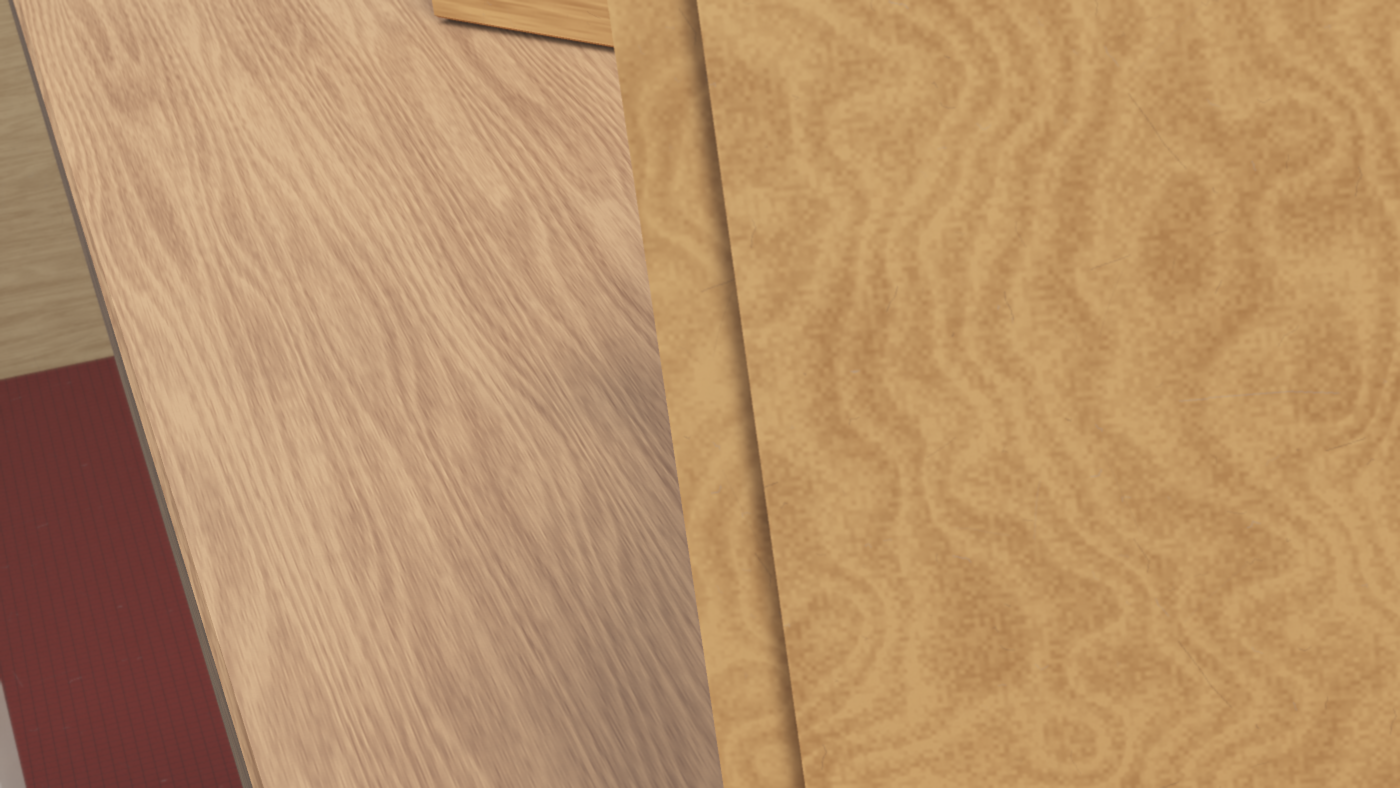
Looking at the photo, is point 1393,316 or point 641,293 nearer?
point 1393,316

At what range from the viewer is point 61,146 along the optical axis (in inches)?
45.28

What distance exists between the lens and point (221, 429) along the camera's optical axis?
0.897 m

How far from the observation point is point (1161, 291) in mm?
536

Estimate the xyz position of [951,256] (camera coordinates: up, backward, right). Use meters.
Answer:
(0.021, -0.538, 0.039)

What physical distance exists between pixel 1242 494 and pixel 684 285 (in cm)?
9.4

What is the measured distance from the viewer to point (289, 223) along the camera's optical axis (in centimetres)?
104.3

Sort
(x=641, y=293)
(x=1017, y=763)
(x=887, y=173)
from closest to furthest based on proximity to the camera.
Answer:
(x=887, y=173), (x=1017, y=763), (x=641, y=293)

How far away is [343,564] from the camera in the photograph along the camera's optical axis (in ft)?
2.653

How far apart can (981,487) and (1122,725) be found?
0.158 ft

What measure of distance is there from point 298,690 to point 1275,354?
285mm

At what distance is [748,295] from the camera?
54.4 centimetres

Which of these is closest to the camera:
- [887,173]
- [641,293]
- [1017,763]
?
[887,173]

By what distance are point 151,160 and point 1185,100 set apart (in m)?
0.647

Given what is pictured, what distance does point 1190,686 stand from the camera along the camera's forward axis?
56.2 cm

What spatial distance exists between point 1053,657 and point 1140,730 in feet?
0.063

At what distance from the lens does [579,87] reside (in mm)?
1131

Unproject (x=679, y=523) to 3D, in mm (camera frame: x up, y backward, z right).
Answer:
(-30, -805, -5)

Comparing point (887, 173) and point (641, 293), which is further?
point (641, 293)

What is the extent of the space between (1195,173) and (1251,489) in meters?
0.054

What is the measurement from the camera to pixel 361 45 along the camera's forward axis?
1211mm

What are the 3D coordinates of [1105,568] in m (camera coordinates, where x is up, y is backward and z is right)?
(-0.028, -0.556, 0.065)

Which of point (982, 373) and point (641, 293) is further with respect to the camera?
point (641, 293)
